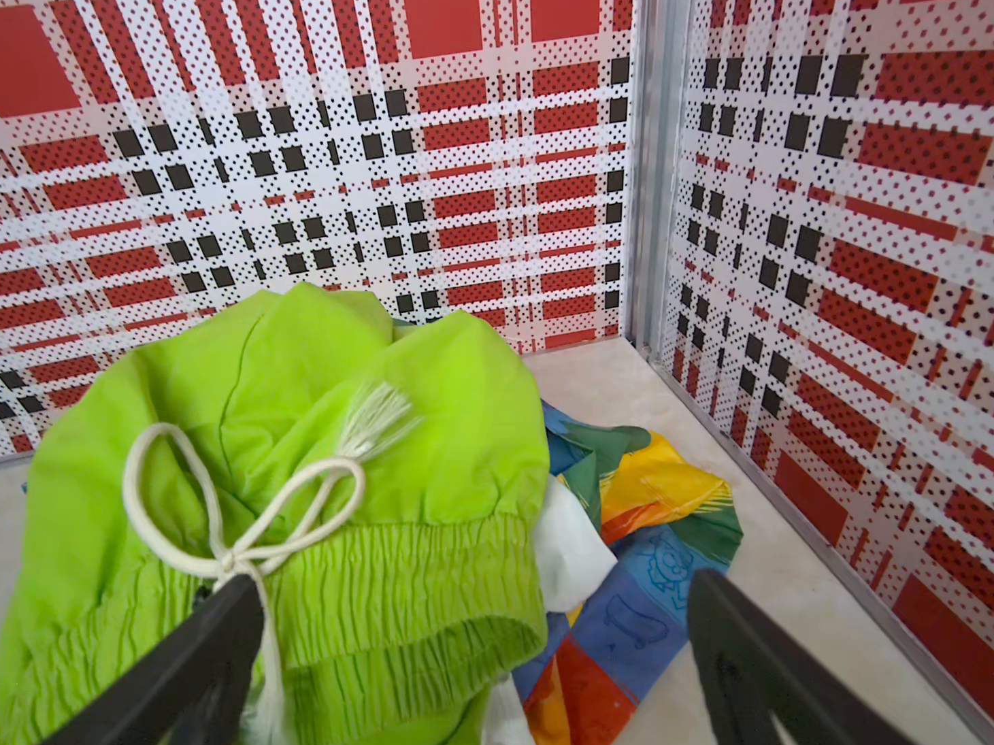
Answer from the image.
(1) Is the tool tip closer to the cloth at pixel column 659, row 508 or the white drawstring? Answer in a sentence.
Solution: That's the white drawstring.
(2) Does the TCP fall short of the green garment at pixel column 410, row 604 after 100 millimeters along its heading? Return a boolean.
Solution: False
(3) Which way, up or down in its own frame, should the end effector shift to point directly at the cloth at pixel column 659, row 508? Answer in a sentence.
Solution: It's down.
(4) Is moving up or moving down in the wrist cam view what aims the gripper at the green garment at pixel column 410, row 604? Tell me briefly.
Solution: Down, in the image.
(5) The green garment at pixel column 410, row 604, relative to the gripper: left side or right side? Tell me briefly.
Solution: Left, as far as I can tell.
